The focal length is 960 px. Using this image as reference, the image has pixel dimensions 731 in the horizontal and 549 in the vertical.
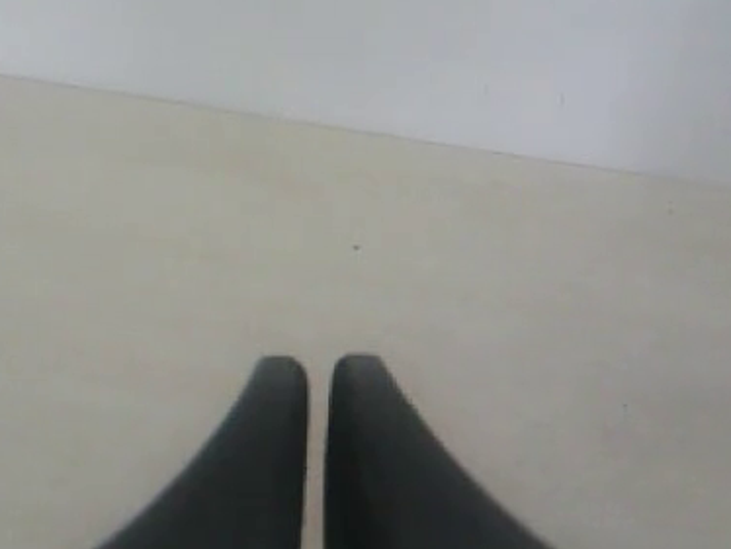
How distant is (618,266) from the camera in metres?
0.590

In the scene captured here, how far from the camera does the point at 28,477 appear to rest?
37.2 centimetres

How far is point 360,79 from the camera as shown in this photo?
0.680 meters

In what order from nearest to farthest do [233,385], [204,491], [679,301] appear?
[204,491]
[233,385]
[679,301]

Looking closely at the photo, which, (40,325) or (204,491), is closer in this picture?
(204,491)

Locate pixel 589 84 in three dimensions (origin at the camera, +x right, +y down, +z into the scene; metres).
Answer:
(0.157, -0.134, 0.676)

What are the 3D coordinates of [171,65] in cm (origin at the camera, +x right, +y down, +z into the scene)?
(-14.0, -15.0, 67.9)

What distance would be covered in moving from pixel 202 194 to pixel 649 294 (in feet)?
0.891

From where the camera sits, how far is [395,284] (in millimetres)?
533

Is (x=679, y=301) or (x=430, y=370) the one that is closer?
(x=430, y=370)

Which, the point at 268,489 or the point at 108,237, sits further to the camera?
the point at 108,237

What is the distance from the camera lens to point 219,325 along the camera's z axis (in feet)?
1.554

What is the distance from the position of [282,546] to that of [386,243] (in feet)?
1.624

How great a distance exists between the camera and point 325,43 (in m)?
0.665

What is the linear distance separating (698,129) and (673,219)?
0.081 meters

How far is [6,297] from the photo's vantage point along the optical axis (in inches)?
18.36

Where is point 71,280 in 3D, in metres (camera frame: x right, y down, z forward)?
(-0.150, 0.003, 0.488)

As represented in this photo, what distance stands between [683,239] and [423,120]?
0.644 ft

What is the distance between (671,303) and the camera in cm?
56.1

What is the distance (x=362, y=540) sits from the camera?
0.081 meters

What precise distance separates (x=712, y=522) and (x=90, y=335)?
0.930 ft

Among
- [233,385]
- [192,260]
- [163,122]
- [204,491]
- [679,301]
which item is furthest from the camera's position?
[163,122]

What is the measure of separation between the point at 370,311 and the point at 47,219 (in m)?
0.189
